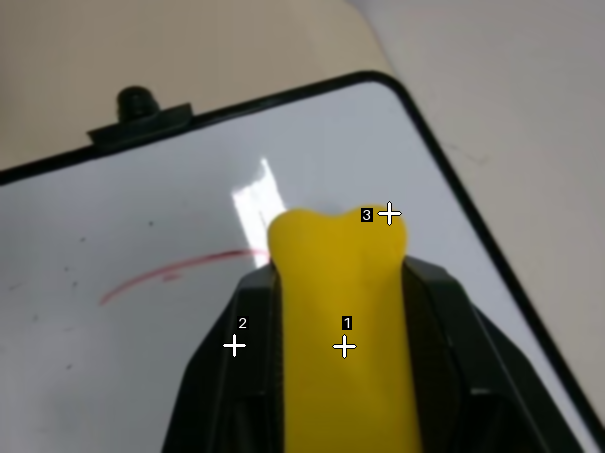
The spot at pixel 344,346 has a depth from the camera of 8.7 cm.
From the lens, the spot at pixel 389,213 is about 10.4 cm away.
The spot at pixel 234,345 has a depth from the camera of 6.8 cm.
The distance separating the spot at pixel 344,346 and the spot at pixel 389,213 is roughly 3.5 cm.
